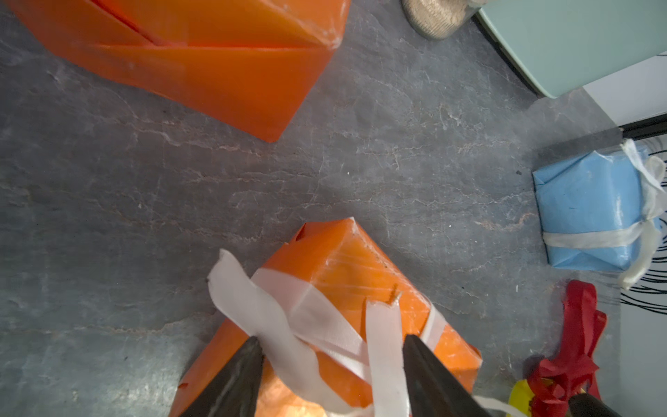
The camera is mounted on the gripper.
I want to know the distance between the gripper fingertips and the red ribbon seen at x=570, y=369.
(a) 0.905 m
(b) 0.421 m
Answer:
(b)
For the white satin ribbon seen at x=582, y=242, what's the left/right correction for the gripper?
(a) left 0.325 m
(b) right 0.325 m
Answer:
(b)
what in-plane offset gets the end effector aligned with the small orange paper-wrapped box seen at x=330, y=259 in the wrist cam view
Answer:
left 0.001 m / up 0.017 m
What is the depth gap between the gripper fingertips and the white satin ribbon seen at x=582, y=242, along the approach direction only?
(a) 0.037 m
(b) 0.188 m
(c) 0.110 m
(d) 0.064 m
Answer:
(b)
remaining gripper advance to the small orange paper-wrapped box seen at x=330, y=259?
(a) 0.046 m
(b) 0.029 m
Answer:
(b)
